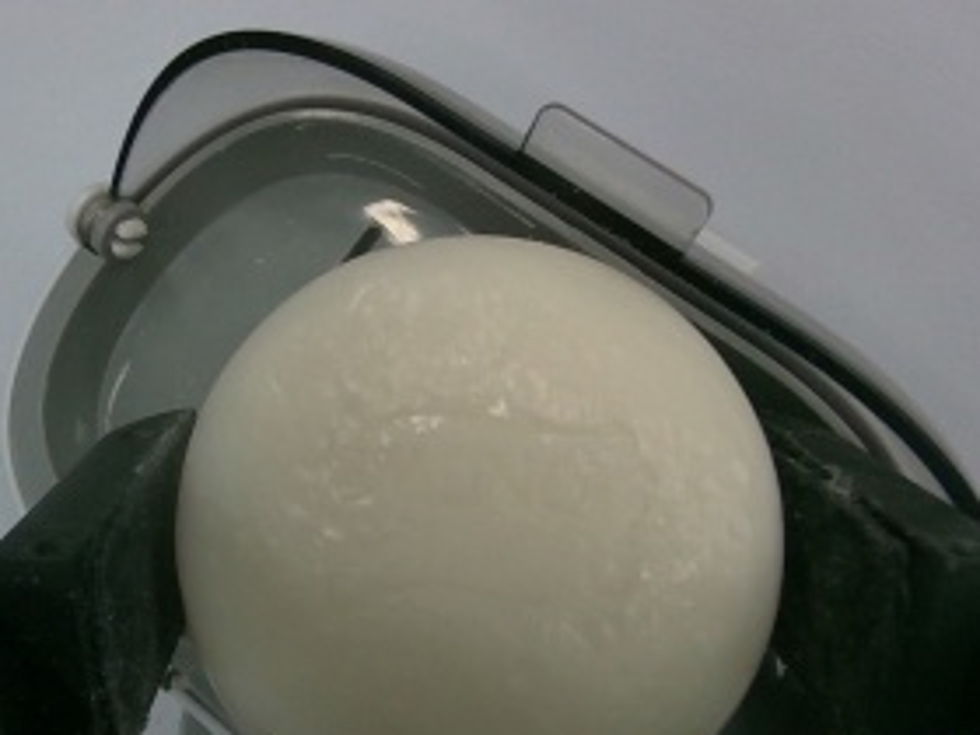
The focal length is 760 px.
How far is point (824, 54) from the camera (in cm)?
15.5
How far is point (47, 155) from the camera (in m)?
0.173
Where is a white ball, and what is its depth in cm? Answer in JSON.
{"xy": [477, 526], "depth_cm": 7.1}
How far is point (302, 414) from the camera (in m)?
0.076
